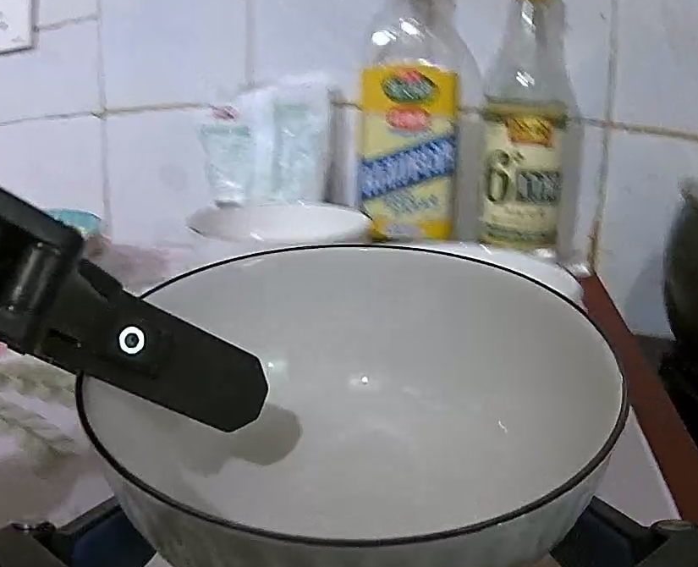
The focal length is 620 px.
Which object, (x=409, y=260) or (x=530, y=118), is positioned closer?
(x=409, y=260)

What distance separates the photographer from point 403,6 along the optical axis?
17.61 inches

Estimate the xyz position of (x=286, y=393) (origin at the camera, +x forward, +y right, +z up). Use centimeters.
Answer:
(16.5, -1.7, -2.9)

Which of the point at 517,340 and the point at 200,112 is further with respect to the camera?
the point at 200,112

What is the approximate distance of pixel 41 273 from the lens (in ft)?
0.277

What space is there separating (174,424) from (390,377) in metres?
0.059

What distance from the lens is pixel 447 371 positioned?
0.537 feet

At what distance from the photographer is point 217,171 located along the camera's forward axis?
1.659ft

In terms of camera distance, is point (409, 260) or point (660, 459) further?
point (660, 459)

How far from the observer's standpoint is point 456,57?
0.446 metres

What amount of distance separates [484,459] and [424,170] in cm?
34.4

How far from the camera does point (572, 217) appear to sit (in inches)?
20.14

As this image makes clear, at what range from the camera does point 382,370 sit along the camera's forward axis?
0.169 metres

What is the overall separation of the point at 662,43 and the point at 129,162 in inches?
19.16

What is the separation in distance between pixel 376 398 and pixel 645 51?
1.437ft

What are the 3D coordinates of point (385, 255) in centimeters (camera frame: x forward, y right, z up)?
(17.4, 1.0, 0.8)

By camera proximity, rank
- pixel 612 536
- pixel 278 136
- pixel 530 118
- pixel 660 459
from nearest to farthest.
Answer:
pixel 612 536 → pixel 660 459 → pixel 530 118 → pixel 278 136

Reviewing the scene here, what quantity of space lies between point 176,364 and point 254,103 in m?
0.424

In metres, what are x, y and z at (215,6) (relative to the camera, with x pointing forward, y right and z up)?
(0.508, -0.116, 0.245)

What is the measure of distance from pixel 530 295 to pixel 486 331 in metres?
0.015

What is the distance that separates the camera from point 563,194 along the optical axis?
50.8 cm

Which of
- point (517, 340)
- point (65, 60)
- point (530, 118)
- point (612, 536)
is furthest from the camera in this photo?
point (65, 60)

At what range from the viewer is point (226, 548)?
83 mm
